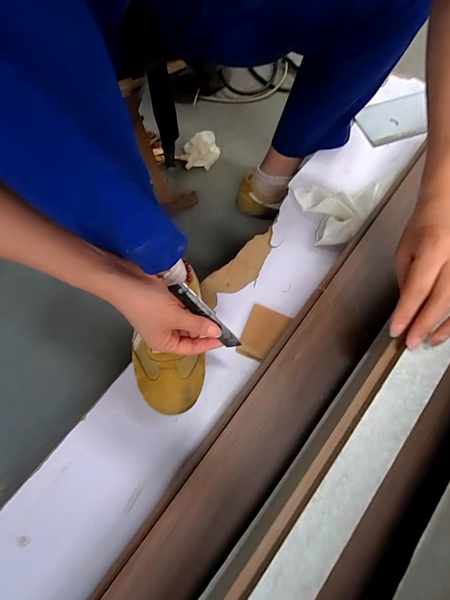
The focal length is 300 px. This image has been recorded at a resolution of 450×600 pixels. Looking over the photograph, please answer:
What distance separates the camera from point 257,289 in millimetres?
484

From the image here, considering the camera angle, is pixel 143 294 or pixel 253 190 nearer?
pixel 143 294

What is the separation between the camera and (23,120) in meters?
0.216

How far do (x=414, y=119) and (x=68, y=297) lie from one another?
0.769 meters

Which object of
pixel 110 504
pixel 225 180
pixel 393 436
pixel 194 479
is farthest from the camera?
pixel 225 180

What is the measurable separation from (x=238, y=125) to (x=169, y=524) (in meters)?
0.903

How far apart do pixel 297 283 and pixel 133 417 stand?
0.323 meters

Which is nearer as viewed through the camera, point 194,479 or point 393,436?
point 393,436

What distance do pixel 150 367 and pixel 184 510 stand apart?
0.553 ft

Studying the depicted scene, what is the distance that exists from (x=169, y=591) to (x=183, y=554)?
0.110 feet

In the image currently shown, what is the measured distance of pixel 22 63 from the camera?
20.7 cm

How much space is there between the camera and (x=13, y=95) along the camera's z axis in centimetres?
20.9

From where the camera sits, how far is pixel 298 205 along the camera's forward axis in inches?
21.81

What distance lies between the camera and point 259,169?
0.682 m

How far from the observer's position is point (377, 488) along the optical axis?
0.237m

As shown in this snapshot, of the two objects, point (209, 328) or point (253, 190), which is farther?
point (253, 190)

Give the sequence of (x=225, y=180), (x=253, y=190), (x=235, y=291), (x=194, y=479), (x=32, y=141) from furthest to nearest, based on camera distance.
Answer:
(x=225, y=180)
(x=253, y=190)
(x=235, y=291)
(x=194, y=479)
(x=32, y=141)

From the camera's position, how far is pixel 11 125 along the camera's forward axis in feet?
0.698

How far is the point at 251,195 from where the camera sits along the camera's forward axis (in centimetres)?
70.8

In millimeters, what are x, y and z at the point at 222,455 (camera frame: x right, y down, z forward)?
(-3, 171, 310)

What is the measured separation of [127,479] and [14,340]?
511 mm

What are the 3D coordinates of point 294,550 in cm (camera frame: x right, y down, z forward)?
(5.4, 19.5, 21.3)

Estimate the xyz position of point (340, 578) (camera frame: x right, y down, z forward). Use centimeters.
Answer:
(8.9, 21.5, 21.0)
